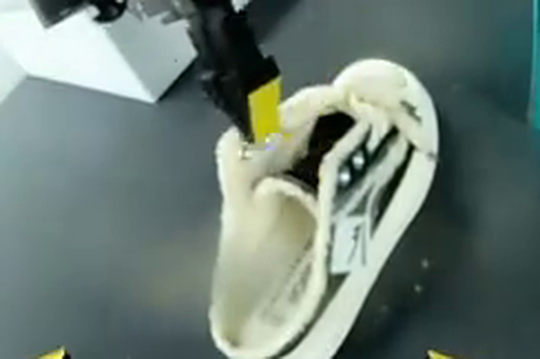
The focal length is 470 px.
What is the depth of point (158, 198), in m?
0.44
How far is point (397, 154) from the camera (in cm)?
30.0
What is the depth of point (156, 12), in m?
0.25
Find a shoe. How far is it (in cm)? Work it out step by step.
Location: (315, 218)
Opposite edges: (216, 157), (391, 256)
Span in pixels = √((391 − 216)² + (256 − 157)²) = 201 px
Real span ≈ 13.1 cm
Distance from the camera = focal length × real span / span in pixels = 470 × 13.1 / 201 = 30.6 cm
